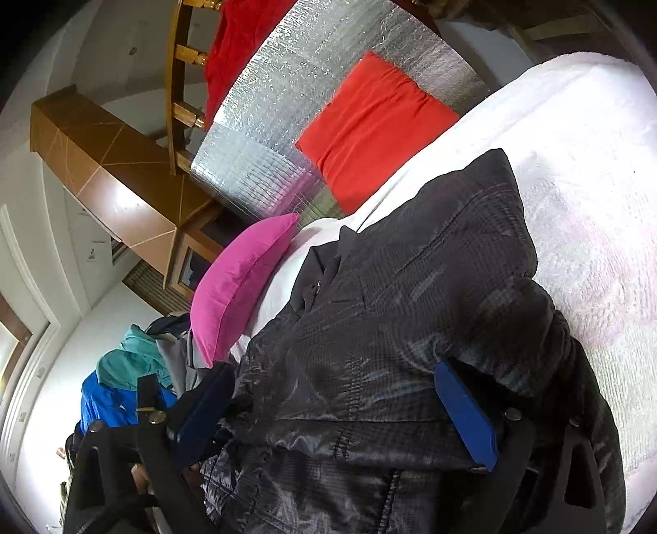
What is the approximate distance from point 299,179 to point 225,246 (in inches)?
15.15

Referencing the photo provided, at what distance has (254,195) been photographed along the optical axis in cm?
89.6

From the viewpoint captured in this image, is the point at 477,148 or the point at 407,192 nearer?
the point at 477,148

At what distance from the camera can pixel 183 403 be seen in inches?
2.87

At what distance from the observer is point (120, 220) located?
844 mm

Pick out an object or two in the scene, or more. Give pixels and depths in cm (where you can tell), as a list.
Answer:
- white bed cover (582, 172)
- orange-red cushion (369, 127): 52.3 cm
- pink pillow (242, 282): 49.6 cm
- silver foil panel (287, 97): 61.8 cm

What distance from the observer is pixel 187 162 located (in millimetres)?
880

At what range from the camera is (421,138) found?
0.45 m

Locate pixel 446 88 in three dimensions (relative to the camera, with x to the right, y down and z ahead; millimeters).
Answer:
(323, -573, 492)

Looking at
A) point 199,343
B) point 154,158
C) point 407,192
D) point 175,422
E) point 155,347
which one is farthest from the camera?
point 154,158

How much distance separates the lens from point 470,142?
246mm

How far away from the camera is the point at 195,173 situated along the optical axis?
33.21 inches

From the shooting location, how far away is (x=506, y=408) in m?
0.06

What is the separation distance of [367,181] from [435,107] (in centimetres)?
24.9

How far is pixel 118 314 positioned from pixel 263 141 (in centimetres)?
424.3

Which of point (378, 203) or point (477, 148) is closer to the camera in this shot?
point (477, 148)

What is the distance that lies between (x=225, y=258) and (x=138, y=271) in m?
4.30

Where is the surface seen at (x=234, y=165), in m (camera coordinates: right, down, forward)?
(-0.366, -0.465, 0.810)
